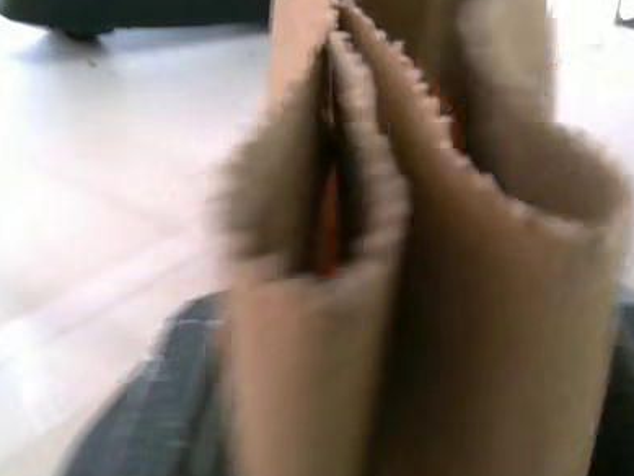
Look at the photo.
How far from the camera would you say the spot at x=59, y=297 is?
265 millimeters
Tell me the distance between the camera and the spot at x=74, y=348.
240 millimeters
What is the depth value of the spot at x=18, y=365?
231 millimeters
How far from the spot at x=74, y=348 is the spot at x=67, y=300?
30 millimeters
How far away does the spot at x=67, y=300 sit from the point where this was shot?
263 millimeters
